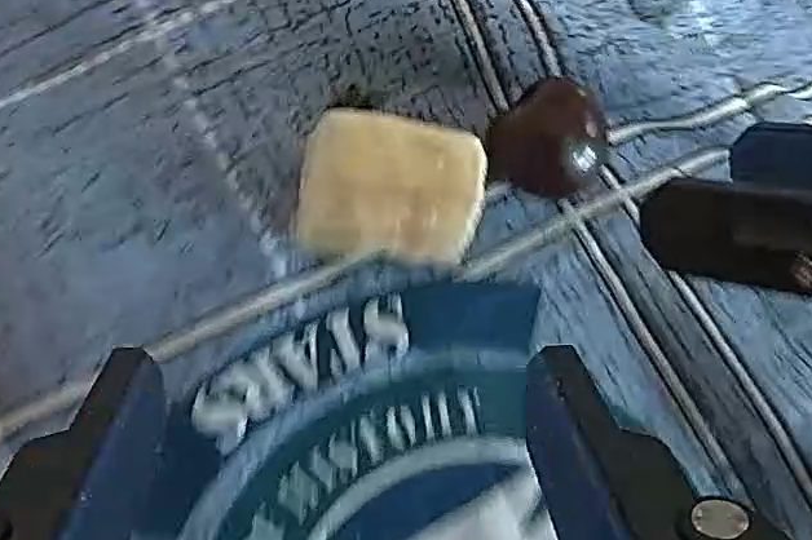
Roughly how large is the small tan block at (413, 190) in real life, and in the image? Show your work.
True size ≈ 3.7 cm
Edges: (301, 177), (482, 199)
Apparent size = sqrt((482 - 301)^2 + (199 - 177)^2) = 182 px
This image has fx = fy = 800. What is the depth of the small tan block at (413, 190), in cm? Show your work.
Distance from the camera = focal length * true size / apparent size = 800 * 3.7 / 182 = 16.3 cm
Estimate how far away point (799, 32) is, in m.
0.227
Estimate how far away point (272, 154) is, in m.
0.180
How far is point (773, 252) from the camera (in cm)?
11.7
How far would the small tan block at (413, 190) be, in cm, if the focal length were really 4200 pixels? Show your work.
Distance from the camera = focal length * true size / apparent size = 4200 * 3.7 / 182 = 85.4 cm
